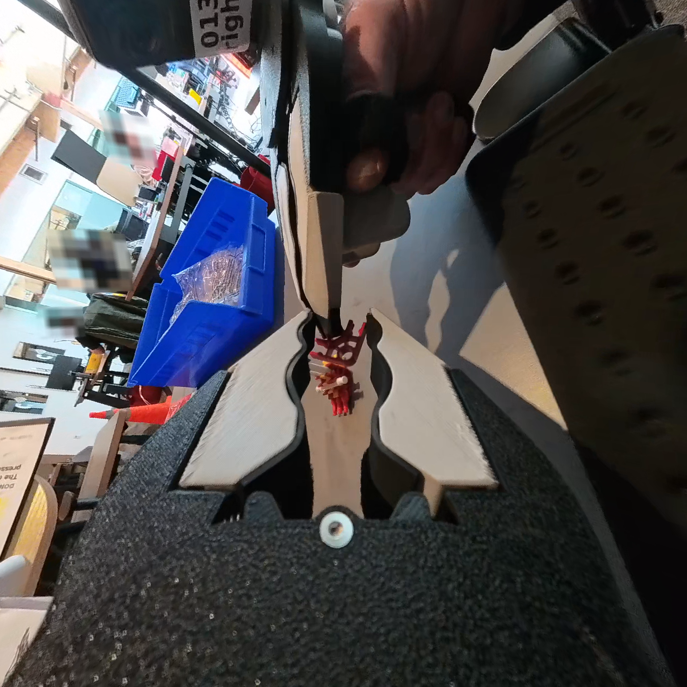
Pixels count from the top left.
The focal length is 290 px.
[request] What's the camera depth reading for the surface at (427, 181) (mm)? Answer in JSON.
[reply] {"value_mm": 171}
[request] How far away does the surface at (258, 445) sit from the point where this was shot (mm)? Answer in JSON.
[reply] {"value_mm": 70}
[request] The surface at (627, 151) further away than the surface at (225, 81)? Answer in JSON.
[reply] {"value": false}
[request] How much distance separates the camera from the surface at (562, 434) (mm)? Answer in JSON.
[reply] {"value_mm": 133}
